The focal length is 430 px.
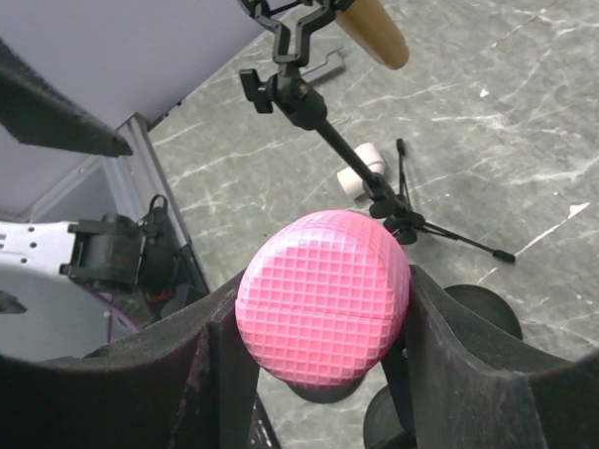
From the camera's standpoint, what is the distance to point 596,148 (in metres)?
0.42

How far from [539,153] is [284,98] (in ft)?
1.15

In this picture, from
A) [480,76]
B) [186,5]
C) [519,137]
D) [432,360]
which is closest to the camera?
[432,360]

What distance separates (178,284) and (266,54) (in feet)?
1.23

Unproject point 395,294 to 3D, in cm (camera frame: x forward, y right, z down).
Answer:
(10.0, 2.3, 1.7)

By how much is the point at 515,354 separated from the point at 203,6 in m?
0.71

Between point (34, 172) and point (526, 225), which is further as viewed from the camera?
point (34, 172)

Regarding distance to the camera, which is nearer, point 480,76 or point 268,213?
point 480,76

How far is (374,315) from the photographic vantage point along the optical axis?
100 mm

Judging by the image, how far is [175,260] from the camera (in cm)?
61.2

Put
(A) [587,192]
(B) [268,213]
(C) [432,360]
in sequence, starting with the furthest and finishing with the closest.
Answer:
(B) [268,213] → (A) [587,192] → (C) [432,360]

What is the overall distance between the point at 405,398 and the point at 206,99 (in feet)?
2.11

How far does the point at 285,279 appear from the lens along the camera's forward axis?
104mm

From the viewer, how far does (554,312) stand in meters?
0.40

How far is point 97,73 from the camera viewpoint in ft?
2.23

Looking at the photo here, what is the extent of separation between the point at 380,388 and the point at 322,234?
1.345 feet

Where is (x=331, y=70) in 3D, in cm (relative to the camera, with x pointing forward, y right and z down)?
(60.2, 4.6, -21.7)

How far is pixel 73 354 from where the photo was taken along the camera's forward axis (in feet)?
2.24

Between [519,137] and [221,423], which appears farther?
[519,137]

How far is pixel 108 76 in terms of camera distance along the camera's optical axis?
690mm

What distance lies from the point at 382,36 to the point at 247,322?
28.2 cm

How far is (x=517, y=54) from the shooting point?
491mm

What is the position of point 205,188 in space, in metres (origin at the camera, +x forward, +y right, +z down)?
(0.659, -0.136, -0.053)
